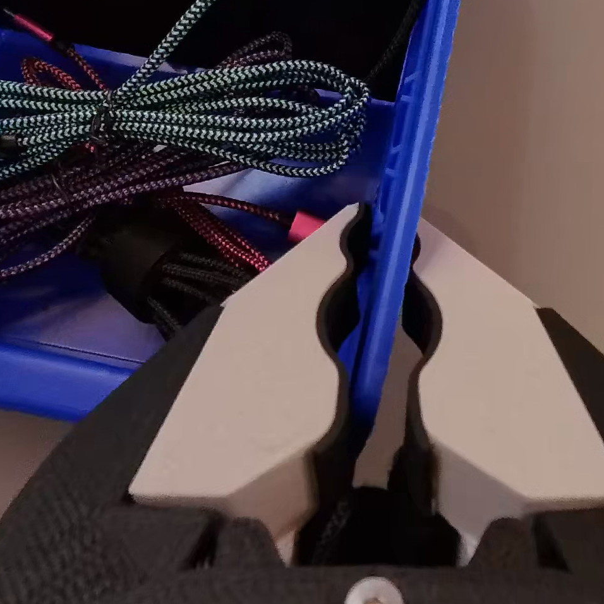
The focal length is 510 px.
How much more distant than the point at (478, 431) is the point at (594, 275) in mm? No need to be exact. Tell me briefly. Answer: Depth difference is 121 mm.
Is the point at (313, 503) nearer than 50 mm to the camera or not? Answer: No.
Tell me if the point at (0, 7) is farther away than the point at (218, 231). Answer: Yes.
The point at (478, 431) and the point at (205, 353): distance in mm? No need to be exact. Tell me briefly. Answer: They're about 45 mm apart.
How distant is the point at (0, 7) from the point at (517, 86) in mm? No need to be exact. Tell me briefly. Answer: My estimate is 222 mm.
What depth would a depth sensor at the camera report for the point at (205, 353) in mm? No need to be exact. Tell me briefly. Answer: Depth: 89 mm.
